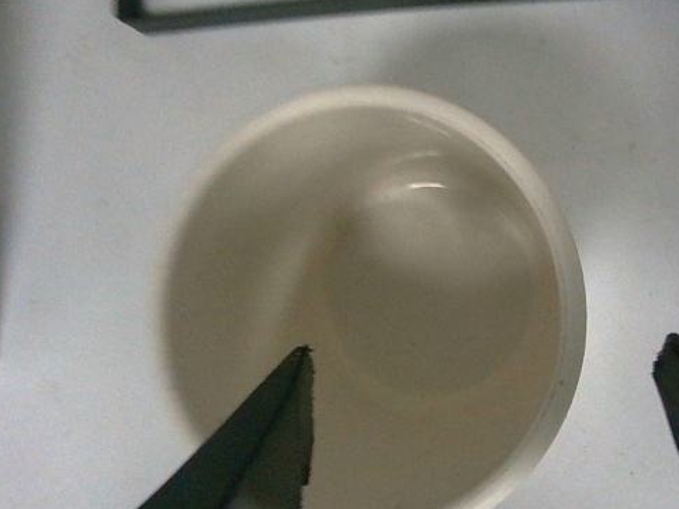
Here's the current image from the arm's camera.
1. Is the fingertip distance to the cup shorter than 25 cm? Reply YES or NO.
YES
